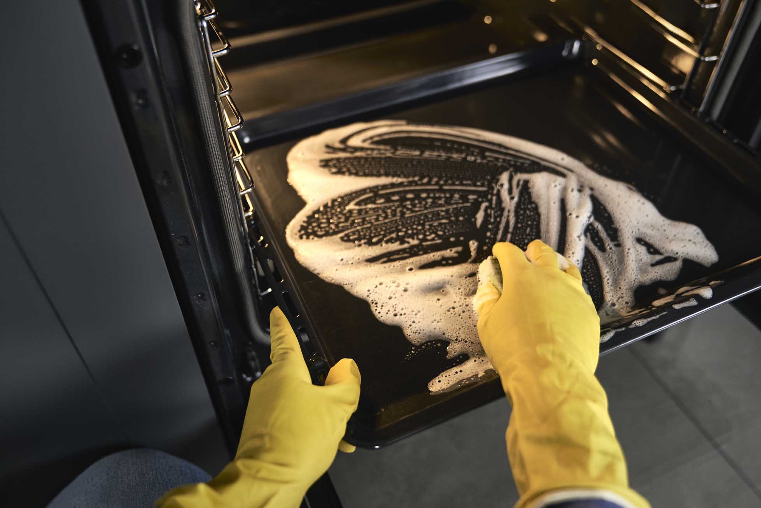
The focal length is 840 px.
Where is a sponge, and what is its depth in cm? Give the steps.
Location: (496, 277)
Edge pixels: (478, 283), (565, 257)
Apparent size = √((565 − 478)² + (283 − 257)²) = 91 px
True size ≈ 8.5 cm
Distance from the camera = focal length × true size ÷ apparent size = 840 × 8.5 ÷ 91 = 78.5 cm
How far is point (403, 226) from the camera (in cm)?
86.4
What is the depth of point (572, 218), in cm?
86.5
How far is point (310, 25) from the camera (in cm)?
108.2
